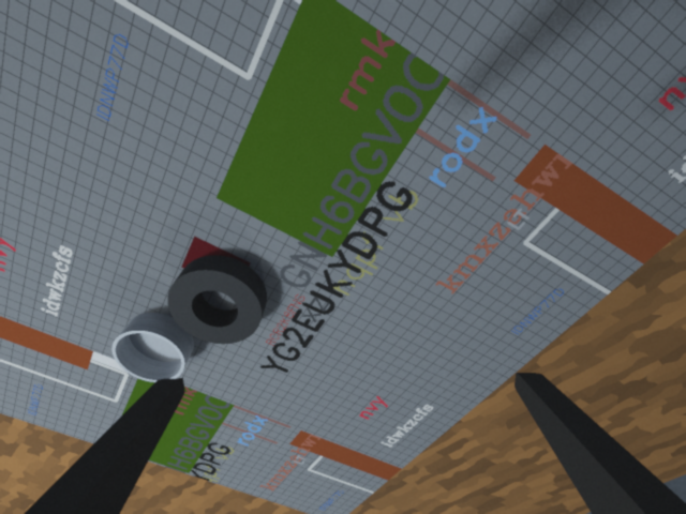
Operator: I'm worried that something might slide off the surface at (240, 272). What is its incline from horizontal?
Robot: ~90°.
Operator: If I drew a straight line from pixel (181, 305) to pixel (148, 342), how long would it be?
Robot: ~3 inches.
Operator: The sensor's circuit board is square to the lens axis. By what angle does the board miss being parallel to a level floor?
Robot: ~31°.
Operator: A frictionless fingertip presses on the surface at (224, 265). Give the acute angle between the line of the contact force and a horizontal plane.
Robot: ~0°.
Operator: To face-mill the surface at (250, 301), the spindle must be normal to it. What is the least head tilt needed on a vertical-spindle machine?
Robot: ~1°.
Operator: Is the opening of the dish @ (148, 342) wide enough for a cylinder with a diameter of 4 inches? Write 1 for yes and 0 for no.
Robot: 0
